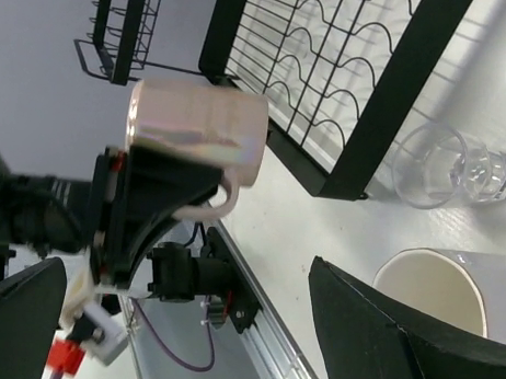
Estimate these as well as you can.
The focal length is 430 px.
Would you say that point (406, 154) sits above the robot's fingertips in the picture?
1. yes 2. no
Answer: 1
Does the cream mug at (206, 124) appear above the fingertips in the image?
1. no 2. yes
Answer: 2
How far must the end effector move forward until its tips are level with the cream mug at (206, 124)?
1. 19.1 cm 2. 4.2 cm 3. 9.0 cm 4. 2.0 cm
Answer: 1
